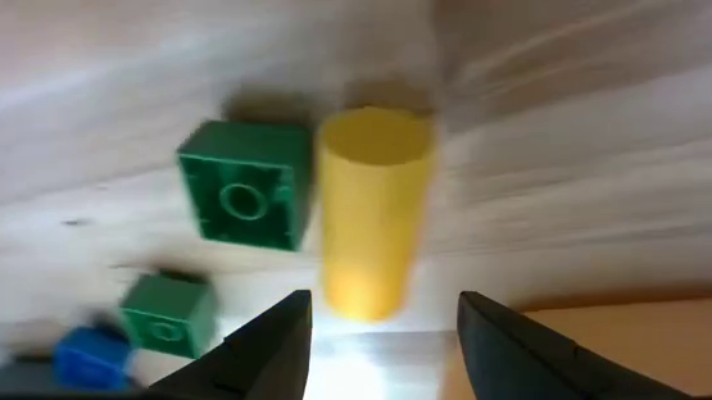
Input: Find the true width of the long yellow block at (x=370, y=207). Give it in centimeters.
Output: 2.8 centimeters
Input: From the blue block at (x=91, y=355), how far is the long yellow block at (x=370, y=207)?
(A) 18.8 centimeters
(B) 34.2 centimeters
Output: (A)
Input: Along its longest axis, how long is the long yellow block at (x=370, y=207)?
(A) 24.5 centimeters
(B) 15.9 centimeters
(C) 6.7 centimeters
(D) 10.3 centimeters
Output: (C)
